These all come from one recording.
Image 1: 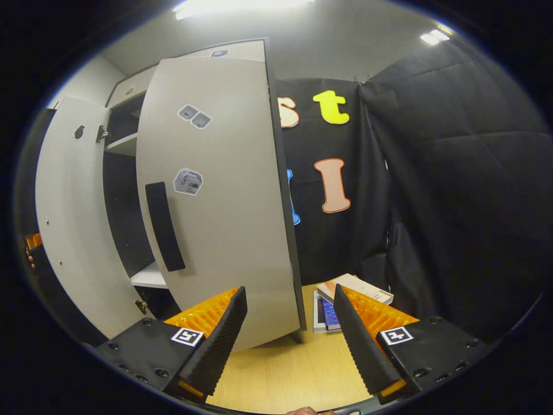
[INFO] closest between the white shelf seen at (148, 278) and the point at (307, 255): The white shelf seen at (148, 278)
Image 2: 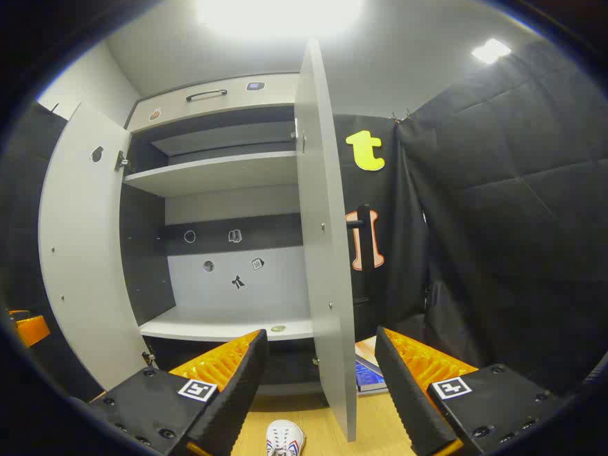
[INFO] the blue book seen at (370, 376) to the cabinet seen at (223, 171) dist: 80.3 cm
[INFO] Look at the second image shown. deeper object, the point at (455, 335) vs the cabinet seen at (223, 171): The point at (455, 335)
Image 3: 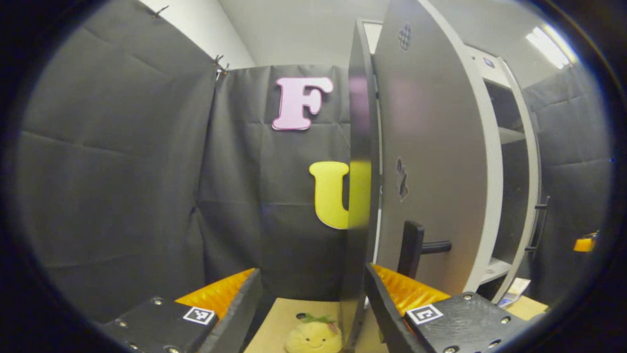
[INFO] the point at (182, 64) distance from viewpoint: 60.0 cm
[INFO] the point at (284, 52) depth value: 201.0 cm
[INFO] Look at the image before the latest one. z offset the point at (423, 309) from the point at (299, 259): 23.2 cm
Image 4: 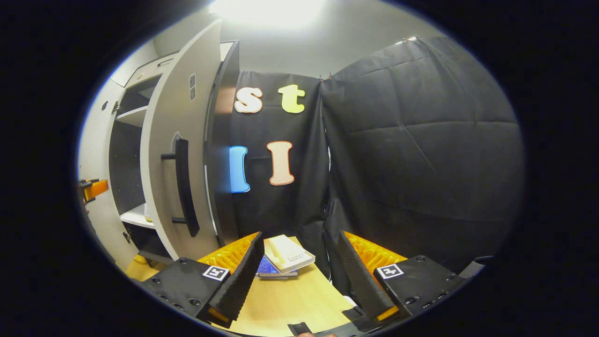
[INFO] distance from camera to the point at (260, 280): 46.2 cm
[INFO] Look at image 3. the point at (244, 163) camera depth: 88.0 cm
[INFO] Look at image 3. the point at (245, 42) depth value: 174.3 cm
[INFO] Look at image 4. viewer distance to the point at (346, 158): 81.9 cm
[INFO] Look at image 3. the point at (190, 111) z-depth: 74.1 cm
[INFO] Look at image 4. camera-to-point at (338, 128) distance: 85.0 cm
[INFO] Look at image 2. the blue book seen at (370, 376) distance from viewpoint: 52.3 cm
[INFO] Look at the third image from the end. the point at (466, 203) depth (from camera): 68.3 cm
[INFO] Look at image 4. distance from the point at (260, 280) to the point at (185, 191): 58.8 cm
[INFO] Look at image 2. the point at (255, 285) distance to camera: 69.2 cm
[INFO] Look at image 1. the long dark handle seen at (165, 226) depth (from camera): 25.0 cm
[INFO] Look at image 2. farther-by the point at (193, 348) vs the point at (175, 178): 10.8 cm
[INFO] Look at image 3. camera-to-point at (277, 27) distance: 154.1 cm
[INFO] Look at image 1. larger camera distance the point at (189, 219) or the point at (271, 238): The point at (271, 238)
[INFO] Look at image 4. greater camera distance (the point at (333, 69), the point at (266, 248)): The point at (333, 69)
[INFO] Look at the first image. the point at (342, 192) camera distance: 90.8 cm
